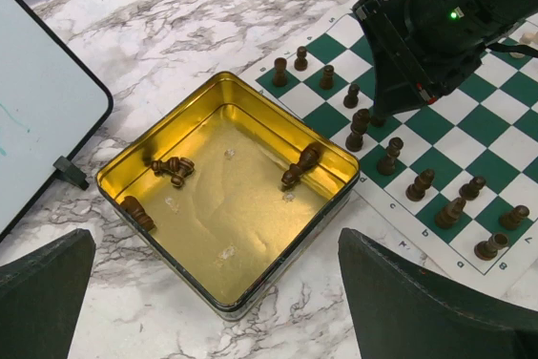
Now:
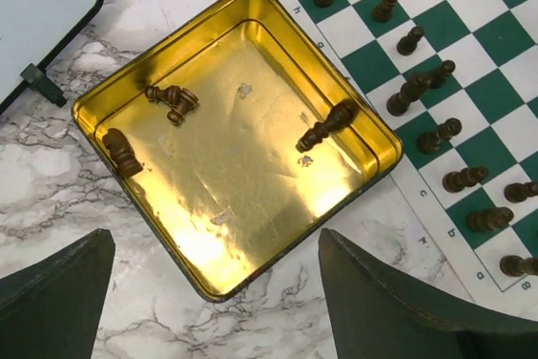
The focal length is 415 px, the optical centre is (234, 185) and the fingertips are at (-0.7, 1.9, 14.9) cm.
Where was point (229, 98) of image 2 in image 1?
[218, 161]
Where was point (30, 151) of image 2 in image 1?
[61, 228]
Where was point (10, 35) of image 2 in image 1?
[45, 136]
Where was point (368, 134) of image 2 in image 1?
[334, 165]
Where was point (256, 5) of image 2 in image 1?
[228, 91]
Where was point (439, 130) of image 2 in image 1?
[388, 151]
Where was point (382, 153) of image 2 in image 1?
[347, 176]
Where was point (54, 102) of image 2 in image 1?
[80, 186]
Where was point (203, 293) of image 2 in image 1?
[215, 305]
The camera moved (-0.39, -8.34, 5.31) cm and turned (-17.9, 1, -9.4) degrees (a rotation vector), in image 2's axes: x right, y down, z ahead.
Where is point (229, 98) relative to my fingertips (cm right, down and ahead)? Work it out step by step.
Match in image 1: (218, 161)
Lens distortion: small
With the camera's turn undone = (218, 161) rotated by (17.9, -1, 9.4) degrees = (225, 21)
Parallax in y = 21 - 98 = -77 px
Pixels from centre = 21 - 185 = -164 px
Depth = (focal length * move down - pixels from centre * move ahead) / parallax = (415 * (-8.34) - (-164) * 5.31) / (-77) = (-3461.1 - (-870.84)) / (-77) = -2590.26 / (-77) = 33.6 cm
Right of the camera = (x - centre x) * depth / focal length = (229 - 234) * 33.6 / 415 = -0.4 cm
Down from the camera = (y - centre y) * depth / focal length = (98 - 185) * 33.6 / 415 = -7.0 cm
From the fingertips = (right, down, depth) - fingertips = (-0.4, -7.0, 33.6) - (-0.7, 1.9, 14.9) = (0.3, -8.9, 18.7) cm
Between the fingers? no
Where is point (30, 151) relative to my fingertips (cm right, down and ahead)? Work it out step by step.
Match in image 1: (61, 228)
Lens distortion: small
With the camera's turn undone = (61, 228) rotated by (17.9, -1, 9.4) degrees = (53, 66)
Parallax in y = 66 - 151 = -85 px
Pixels from centre = 66 - 185 = -119 px
Depth = (focal length * move down - pixels from centre * move ahead) / parallax = (415 * (-8.34) - (-119) * 5.31) / (-85) = (-3461.1 - (-631.89)) / (-85) = -2829.21 / (-85) = 33.3 cm
Right of the camera: about -16.6 cm
Down from the camera: about -2.8 cm
From the fingertips = (right, down, depth) - fingertips = (-16.6, -2.8, 33.3) - (-0.7, 1.9, 14.9) = (-15.9, -4.7, 18.4) cm
Between the fingers? no
